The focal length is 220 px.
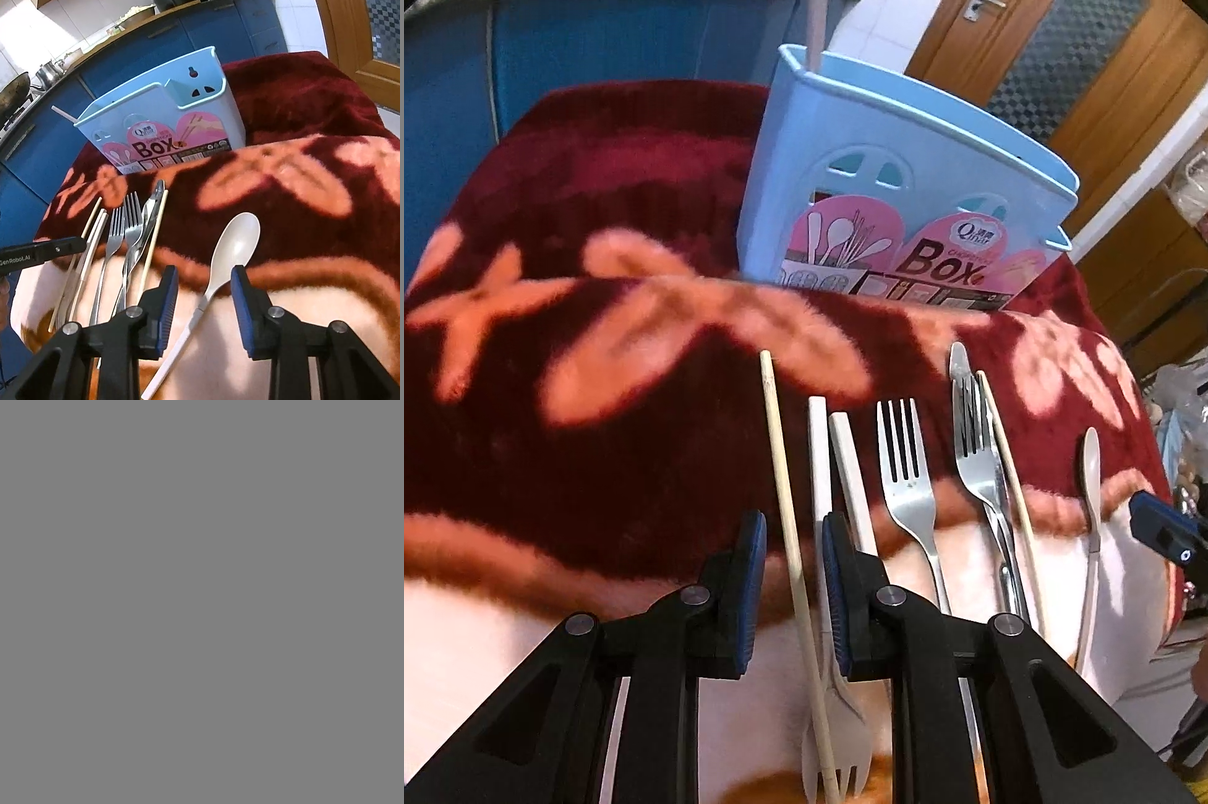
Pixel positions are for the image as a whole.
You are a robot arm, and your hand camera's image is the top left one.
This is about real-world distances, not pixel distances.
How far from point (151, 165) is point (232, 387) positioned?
0.26m

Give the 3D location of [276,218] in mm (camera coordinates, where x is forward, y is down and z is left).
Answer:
(164, 14, -61)

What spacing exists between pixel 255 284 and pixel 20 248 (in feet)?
0.66

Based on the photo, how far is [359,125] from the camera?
7.39 inches

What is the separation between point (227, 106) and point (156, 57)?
69.9 cm

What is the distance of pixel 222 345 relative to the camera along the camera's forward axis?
0.394 feet

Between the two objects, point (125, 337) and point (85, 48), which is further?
point (85, 48)

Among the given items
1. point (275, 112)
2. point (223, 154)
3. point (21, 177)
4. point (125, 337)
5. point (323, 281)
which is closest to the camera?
point (125, 337)

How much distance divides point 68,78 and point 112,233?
2.049 feet

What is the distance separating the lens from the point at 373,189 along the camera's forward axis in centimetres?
13.8

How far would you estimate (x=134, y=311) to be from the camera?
0.07 metres

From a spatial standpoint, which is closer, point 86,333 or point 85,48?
point 86,333

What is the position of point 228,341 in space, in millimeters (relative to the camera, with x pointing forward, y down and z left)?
(121, 93, -19)

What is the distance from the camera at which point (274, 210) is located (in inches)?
6.65

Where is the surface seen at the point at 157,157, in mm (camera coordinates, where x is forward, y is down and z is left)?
(261, -54, 53)

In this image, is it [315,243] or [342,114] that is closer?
[315,243]

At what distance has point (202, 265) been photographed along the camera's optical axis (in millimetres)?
164

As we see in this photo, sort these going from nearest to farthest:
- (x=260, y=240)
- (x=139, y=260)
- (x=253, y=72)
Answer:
(x=260, y=240) < (x=139, y=260) < (x=253, y=72)

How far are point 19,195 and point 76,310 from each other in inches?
24.92

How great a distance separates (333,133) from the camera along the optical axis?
0.21 m

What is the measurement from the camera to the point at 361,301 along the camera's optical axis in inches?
3.89

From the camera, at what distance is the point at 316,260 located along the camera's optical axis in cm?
13.0
